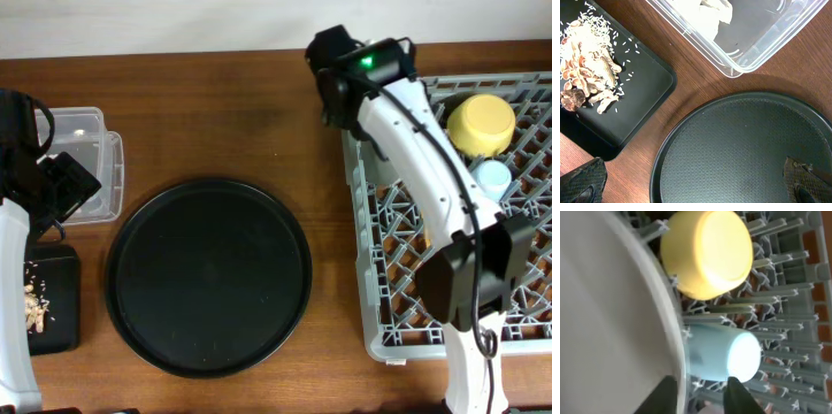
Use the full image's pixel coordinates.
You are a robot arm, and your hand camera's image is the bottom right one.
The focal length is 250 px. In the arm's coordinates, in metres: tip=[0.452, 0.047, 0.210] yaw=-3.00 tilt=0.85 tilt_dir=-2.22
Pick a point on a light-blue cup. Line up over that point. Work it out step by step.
Light-blue cup: at (724, 354)
Spot straight below the gripper: (601, 358)
Error right in the image ≈ 0.127 m
Error up in the image ≈ -0.004 m
Image right, in the arm's axes = (cos(yaw), sin(yaw)) = (cos(-3.00), sin(-3.00)) = (-0.990, -0.141)
Image up, in the arm's axes = (-sin(yaw), cos(yaw)) = (0.141, -0.990)
Move = error right × image right + error up × image up = 0.127 × (-0.990, -0.141) + (-0.004) × (0.141, -0.990) = (-0.126, -0.014) m
Goal = tip + move = (0.452, 0.047) + (-0.126, -0.014) = (0.326, 0.033) m
Distance to move = √((-0.126)² + (-0.014)²) = 0.127 m
Lined up before the move (within 0.02 m)? 0.127 ≥ 0.02, so no
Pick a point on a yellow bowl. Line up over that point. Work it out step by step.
Yellow bowl: at (706, 251)
Spot straight below the gripper: (601, 358)
Error right in the image ≈ 0.103 m
Error up in the image ≈ 0.104 m
Image right, in the arm's axes = (cos(yaw), sin(yaw)) = (cos(-3.00), sin(-3.00)) = (-0.990, -0.141)
Image up, in the arm's axes = (-sin(yaw), cos(yaw)) = (0.141, -0.990)
Move = error right × image right + error up × image up = 0.103 × (-0.990, -0.141) + 0.104 × (0.141, -0.990) = (-0.087, -0.117) m
Goal = tip + move = (0.452, 0.047) + (-0.087, -0.117) = (0.365, -0.070) m
Distance to move = √((-0.087)² + (-0.117)²) = 0.146 m
Lined up before the move (within 0.02 m)? 0.146 ≥ 0.02, so no
